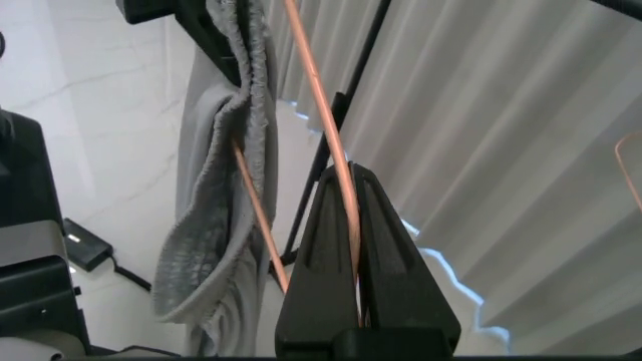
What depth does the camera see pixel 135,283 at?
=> 1070 mm
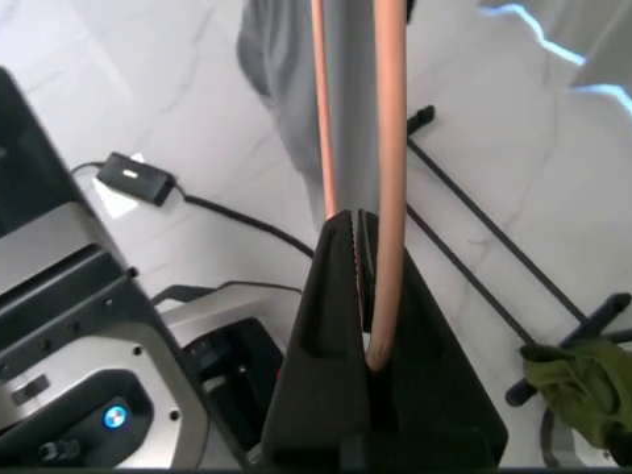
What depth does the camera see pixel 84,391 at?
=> 340 mm
